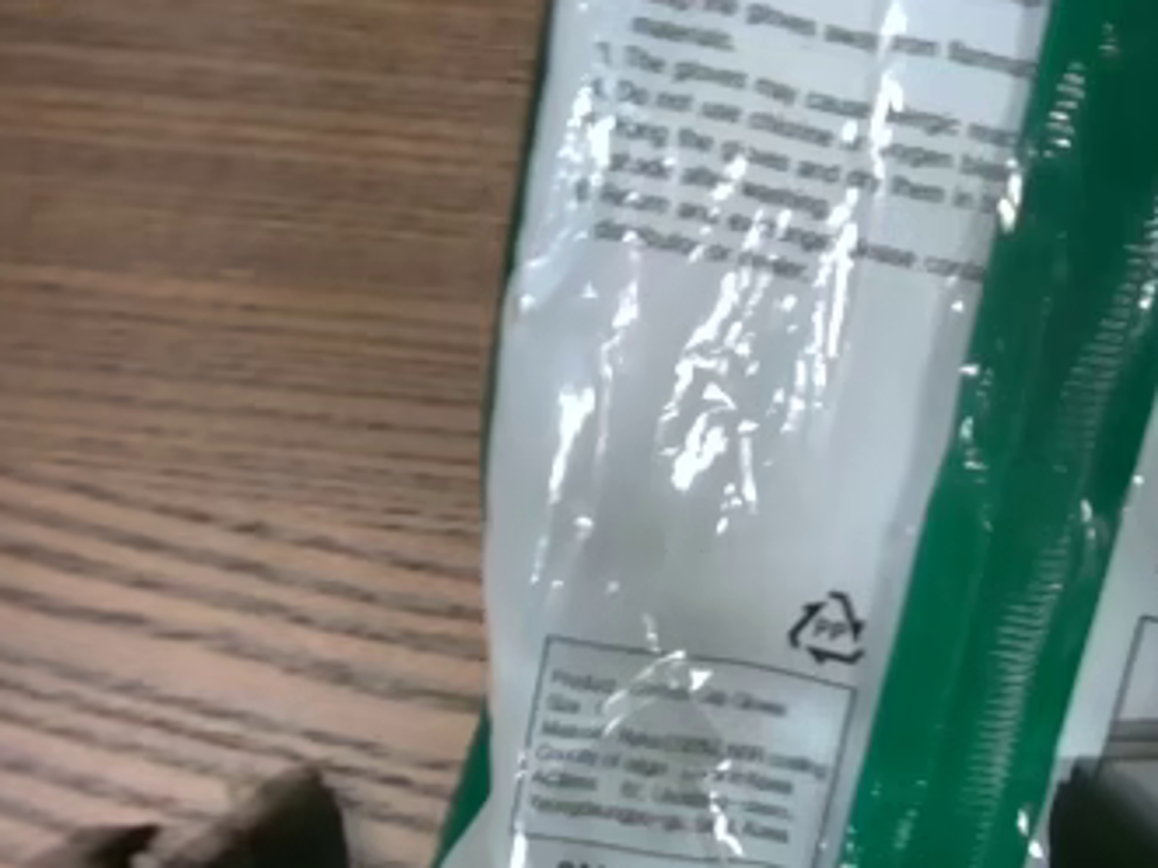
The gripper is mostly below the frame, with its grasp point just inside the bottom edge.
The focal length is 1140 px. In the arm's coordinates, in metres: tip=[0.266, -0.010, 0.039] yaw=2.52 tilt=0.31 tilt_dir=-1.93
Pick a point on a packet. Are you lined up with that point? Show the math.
Packet: pixel (1135, 271)
Where the gripper would land: (720, 693)
Error right in the image ≈ 0.041 m
Error up in the image ≈ 0.046 m
Image right, in the arm's axes = (cos(yaw), sin(yaw)) = (cos(2.52), sin(2.52)) = (-0.813, 0.582)
Image up, in the arm's axes = (-sin(yaw), cos(yaw)) = (-0.582, -0.813)
Move = error right × image right + error up × image up = 0.041 × (-0.813, 0.582) + 0.046 × (-0.582, -0.813) = (-0.060, -0.014) m
Target = tip + move = (0.266, -0.010) + (-0.060, -0.014) = (0.206, -0.024) m
Length of the move = √((-0.060)² + (-0.014)²) = 0.062 m
Lined up (within 0.02 m)? 0.062 ≥ 0.02, so no
